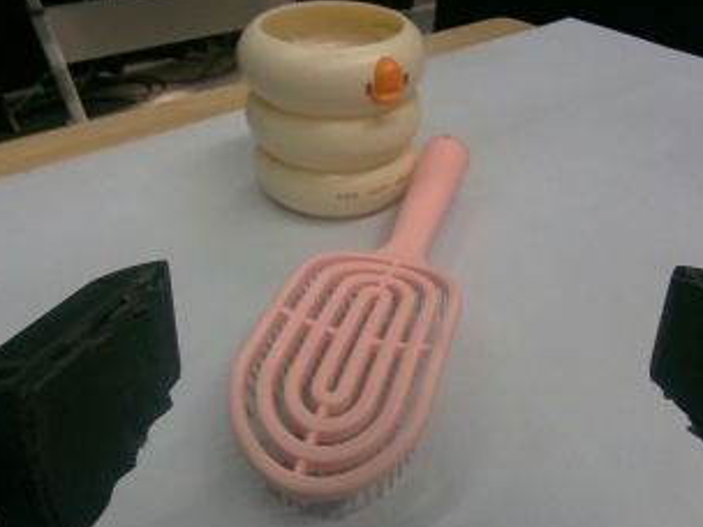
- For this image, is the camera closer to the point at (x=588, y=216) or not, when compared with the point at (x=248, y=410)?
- no
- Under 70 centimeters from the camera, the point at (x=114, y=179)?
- yes
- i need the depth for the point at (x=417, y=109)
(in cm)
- roughly 28.3 centimeters
